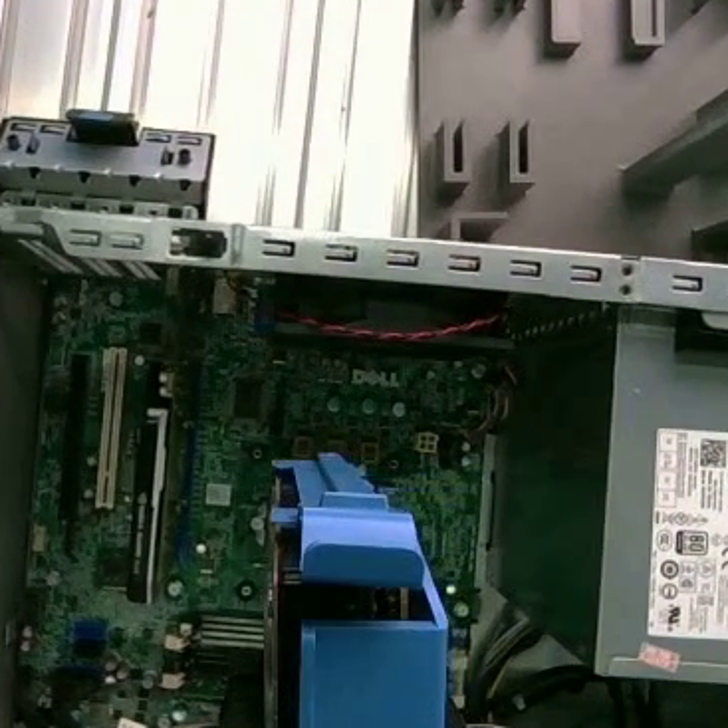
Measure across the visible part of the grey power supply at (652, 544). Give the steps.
Actual span ≈ 13.5 cm
Edges: (644, 674), (667, 312)
Apparent span = √((667 - 644)² + (674 - 312)²) = 363 px
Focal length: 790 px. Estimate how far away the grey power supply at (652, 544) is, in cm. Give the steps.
Distance from the camera = focal length · actual span / apparent span = 790 · 13.5 / 363 = 29.4 cm
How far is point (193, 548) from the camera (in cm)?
42.3
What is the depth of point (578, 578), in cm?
31.3
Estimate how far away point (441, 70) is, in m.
0.450
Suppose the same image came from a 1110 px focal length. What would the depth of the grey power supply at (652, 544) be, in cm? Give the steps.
Distance from the camera = focal length · actual span / apparent span = 1110 · 13.5 / 363 = 41.3 cm
